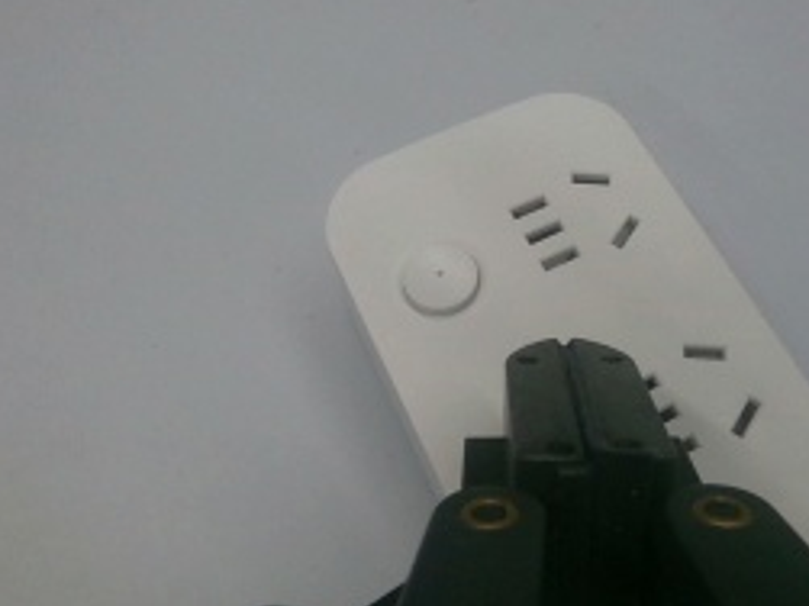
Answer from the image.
How much jaw opening does the round button require? Reply in plain English.
The estimated width of the round button is 1.4cm.
How far from the camera would you say the round button is? Reply in plain English.
From the lens, the round button is about 13.0cm away.
